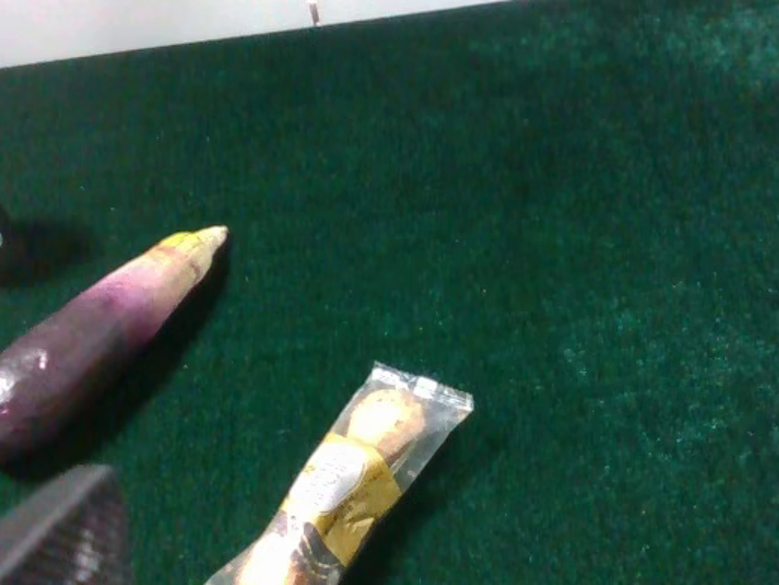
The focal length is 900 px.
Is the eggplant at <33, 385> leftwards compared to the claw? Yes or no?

Yes.

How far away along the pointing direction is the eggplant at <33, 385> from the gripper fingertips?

Roughly 27.8 cm.

